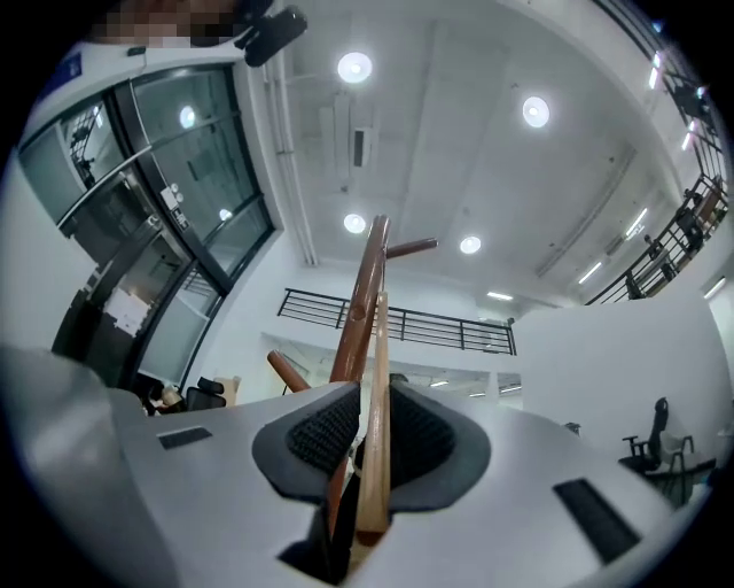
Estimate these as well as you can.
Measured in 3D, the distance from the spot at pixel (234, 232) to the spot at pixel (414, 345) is 4.89 m.
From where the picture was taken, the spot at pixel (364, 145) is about 2.51 m away.
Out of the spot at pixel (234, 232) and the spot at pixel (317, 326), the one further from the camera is the spot at pixel (317, 326).
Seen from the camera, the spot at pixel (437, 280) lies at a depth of 5.62 m.
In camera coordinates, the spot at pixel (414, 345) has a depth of 4.15 m.
